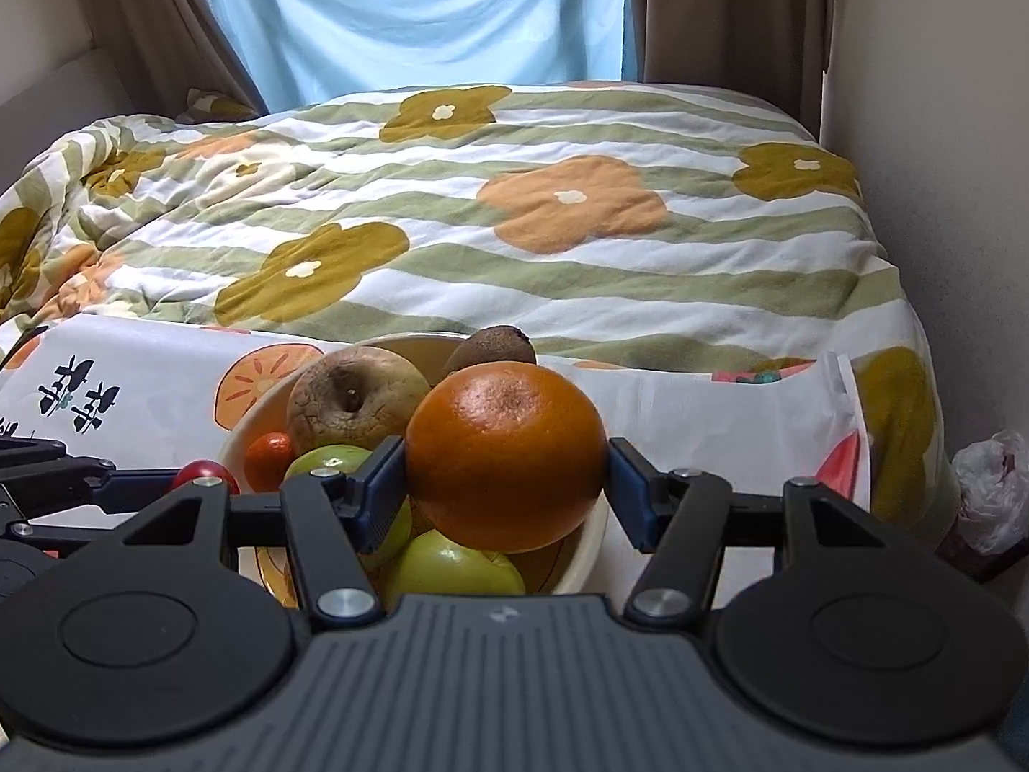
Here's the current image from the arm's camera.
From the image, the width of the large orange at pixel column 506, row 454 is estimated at 4.9 centimetres.
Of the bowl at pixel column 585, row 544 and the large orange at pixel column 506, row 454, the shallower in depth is the large orange.
